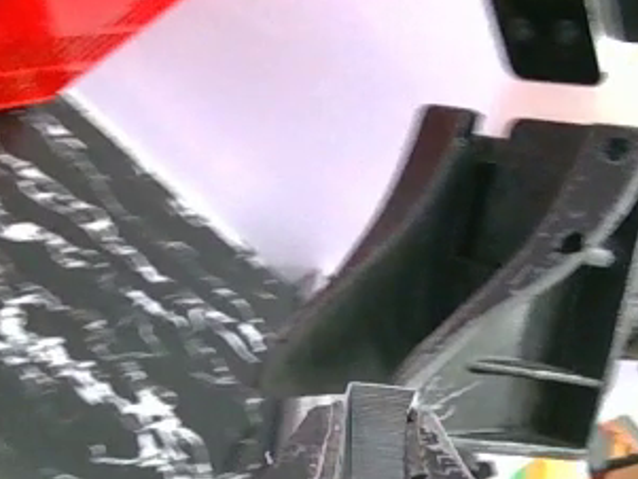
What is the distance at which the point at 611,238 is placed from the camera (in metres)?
0.244

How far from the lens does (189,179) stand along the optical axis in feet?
2.663

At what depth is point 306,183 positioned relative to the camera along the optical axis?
0.855m

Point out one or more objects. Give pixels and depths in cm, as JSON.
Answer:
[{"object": "stapler", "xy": [380, 405], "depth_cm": 14.6}]

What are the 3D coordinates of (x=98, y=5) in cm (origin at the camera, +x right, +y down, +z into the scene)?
(-13.9, -14.8, 55.2)

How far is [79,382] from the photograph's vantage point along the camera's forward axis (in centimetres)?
55.5

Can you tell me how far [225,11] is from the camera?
0.754 m

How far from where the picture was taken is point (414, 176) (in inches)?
11.22

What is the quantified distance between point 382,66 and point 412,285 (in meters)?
0.532

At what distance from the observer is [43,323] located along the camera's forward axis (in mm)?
561

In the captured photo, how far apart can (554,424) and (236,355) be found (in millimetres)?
484

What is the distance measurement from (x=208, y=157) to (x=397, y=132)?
0.187 m

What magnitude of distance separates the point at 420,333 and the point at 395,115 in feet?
1.793

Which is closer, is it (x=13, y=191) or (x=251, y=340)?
(x=13, y=191)

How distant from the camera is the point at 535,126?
27.8 centimetres

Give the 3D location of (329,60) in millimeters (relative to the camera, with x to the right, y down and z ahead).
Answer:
(11, -162, 777)

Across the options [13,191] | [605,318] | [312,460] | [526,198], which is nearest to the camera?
[312,460]

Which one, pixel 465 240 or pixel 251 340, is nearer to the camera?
pixel 465 240
